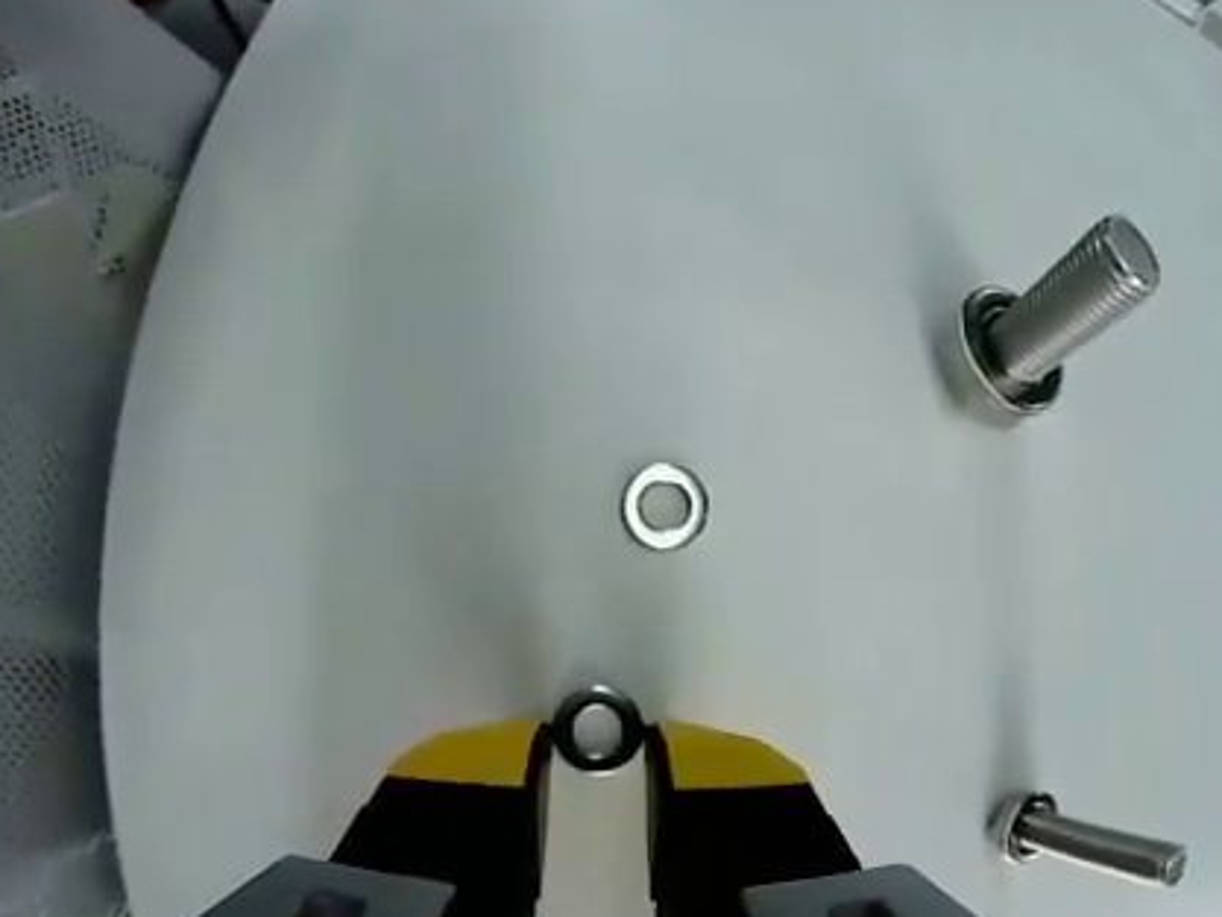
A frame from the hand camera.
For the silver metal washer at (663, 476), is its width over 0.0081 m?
Yes
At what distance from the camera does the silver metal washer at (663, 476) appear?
5 in
